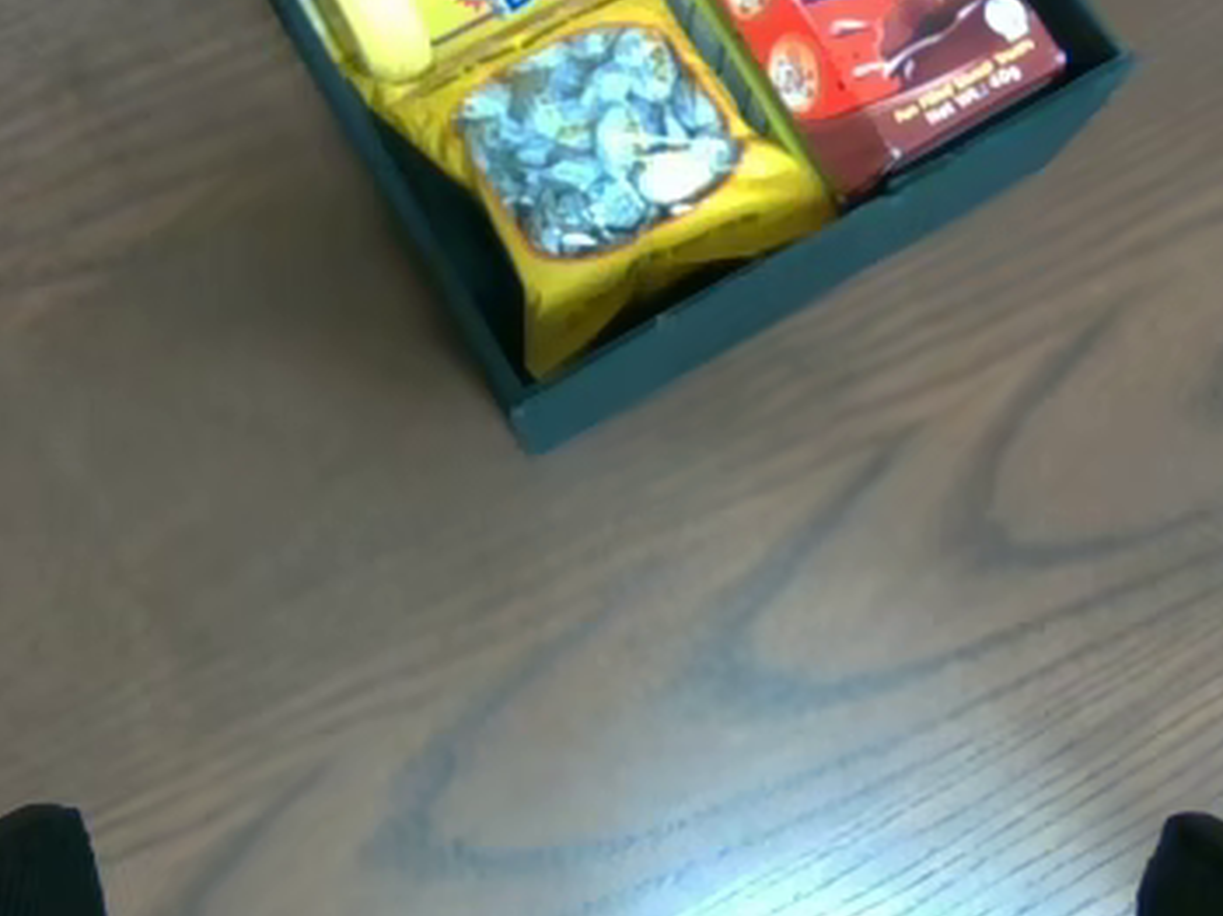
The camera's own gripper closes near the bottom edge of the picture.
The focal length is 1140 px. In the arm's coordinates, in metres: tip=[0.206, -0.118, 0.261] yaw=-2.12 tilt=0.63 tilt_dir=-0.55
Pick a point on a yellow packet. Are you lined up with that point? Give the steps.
Yellow packet: pixel (578, 117)
Going straight down, the gripper lands at: (601, 728)
Offset right in the picture ~ -0.008 m
Offset up in the picture ~ 0.187 m
Picture right, in the arm's axes = (cos(yaw), sin(yaw)) = (cos(-2.12), sin(-2.12)) = (-0.522, -0.853)
Picture up, in the arm's axes = (-sin(yaw), cos(yaw)) = (0.853, -0.522)
Move = offset right * picture right + offset up * picture up = -0.008 * (-0.522, -0.853) + 0.187 * (0.853, -0.522) = (0.164, -0.091) m
Target = tip + move = (0.206, -0.118) + (0.164, -0.091) = (0.370, -0.209) m
Distance to move = sqrt(0.164**2 + (-0.091)**2) = 0.188 m
Lined up (within 0.02 m)? 0.188 >= 0.02, so no
